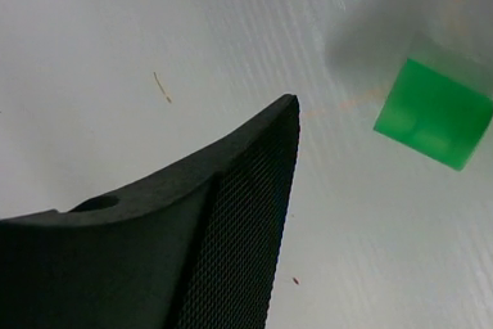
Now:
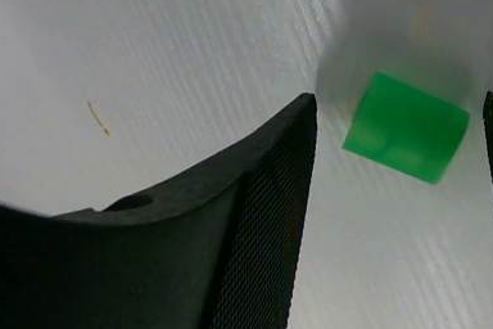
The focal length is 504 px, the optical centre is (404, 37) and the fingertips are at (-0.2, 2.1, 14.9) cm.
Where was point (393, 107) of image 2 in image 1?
[421, 92]
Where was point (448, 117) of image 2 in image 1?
[475, 106]
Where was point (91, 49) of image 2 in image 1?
[155, 26]
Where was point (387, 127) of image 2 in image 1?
[415, 111]
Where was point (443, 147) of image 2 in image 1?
[468, 135]
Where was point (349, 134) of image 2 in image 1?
[381, 115]
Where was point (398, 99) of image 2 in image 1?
[426, 85]
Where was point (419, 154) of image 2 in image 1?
[445, 140]
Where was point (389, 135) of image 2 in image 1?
[417, 119]
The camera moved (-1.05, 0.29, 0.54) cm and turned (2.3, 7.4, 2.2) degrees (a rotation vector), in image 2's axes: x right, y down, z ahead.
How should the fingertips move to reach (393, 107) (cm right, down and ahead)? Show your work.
In image 1: (421, 92)
Lens distortion: small
Without the rotation = (421, 92) rotated by (-2.3, -7.4, -2.2) degrees = (358, 113)
Disparity in x = 358 - 393 = -35 px
Pixels from centre = 358 - 404 = -46 px
Depth = (focal length * move right - pixels from centre * move ahead) / disparity = (504 * (-1.05) - (-46) * 0.54) / (-35) = (-529.2 - (-24.84)) / (-35) = -504.36 / (-35) = 14.4 cm
Right of the camera = (x - centre x) * depth / focal length = (393 - 404) * 14.4 / 504 = -0.3 cm
Down from the camera = (y - centre y) * depth / focal length = (107 - 37) * 14.4 / 504 = 2.0 cm
Offset = (right, down, depth) - fingertips = (-0.3, 2.0, 14.4) - (-0.2, 2.1, 14.9) = (-0.1, -0.1, -0.5) cm
Between the fingers? yes
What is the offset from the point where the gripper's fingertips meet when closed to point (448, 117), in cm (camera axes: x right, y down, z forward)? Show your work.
In image 1: (475, 106)
Lens distortion: small
Without the rotation = (475, 106) rotated by (-2.3, -7.4, -2.2) degrees = (413, 124)
Disparity in x = 413 - 448 = -35 px
Pixels from centre = 413 - 404 = 9 px
Depth = (focal length * move right - pixels from centre * move ahead) / disparity = (504 * (-1.05) - 9 * 0.54) / (-35) = (-529.2 - 4.86) / (-35) = -534.06 / (-35) = 15.3 cm
Right of the camera = (x - centre x) * depth / focal length = (448 - 404) * 15.3 / 504 = 1.3 cm
Down from the camera = (y - centre y) * depth / focal length = (117 - 37) * 15.3 / 504 = 2.4 cm
Offset = (right, down, depth) - fingertips = (1.3, 2.4, 15.3) - (-0.2, 2.1, 14.9) = (1.5, 0.3, 0.4) cm
Between the fingers? yes
